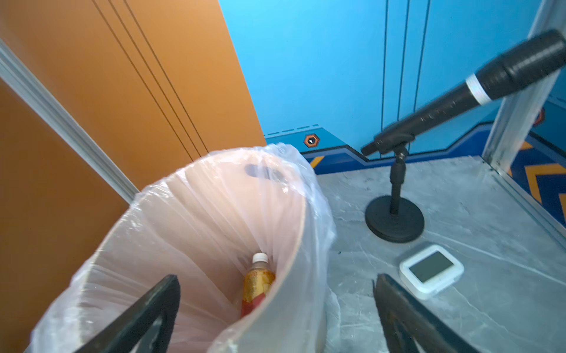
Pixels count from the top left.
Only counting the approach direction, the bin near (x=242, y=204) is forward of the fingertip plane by 20.3 centimetres.
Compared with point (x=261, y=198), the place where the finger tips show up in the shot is lower.
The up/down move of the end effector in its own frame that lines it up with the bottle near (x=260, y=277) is 19.6 centimetres down.
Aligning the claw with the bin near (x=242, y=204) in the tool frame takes 5.1 centimetres to the left and 10.1 centimetres down.
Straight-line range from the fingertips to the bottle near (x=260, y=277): 24.7 centimetres.
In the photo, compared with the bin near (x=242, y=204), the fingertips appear lower.
